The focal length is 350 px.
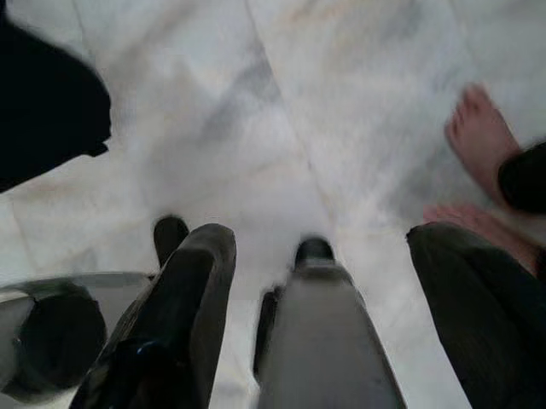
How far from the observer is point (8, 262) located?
0.696m

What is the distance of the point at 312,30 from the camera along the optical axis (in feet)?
1.957

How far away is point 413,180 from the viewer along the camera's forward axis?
0.591m

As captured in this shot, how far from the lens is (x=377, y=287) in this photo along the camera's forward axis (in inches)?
23.97

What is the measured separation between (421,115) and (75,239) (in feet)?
2.241

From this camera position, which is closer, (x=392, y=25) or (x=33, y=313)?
(x=33, y=313)

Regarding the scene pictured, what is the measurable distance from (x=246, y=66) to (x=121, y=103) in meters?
0.243

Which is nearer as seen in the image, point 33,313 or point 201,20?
point 33,313

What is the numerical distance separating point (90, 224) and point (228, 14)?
0.469 m

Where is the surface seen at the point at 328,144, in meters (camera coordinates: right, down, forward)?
(0.098, -0.099, 0.606)

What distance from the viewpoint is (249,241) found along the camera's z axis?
640 mm

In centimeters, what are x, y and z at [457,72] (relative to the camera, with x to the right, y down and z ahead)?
(30.9, -21.4, 57.3)

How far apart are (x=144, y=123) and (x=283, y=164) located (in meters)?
0.270

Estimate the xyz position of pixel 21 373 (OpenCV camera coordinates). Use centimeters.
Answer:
(-17.7, 12.2, 24.3)

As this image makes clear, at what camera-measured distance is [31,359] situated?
24.7 centimetres

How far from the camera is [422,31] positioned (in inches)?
22.69

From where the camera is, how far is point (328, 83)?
59.9cm

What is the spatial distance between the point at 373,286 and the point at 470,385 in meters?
0.564

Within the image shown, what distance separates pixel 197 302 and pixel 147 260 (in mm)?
647

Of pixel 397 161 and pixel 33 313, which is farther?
pixel 397 161

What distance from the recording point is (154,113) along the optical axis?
25.08 inches
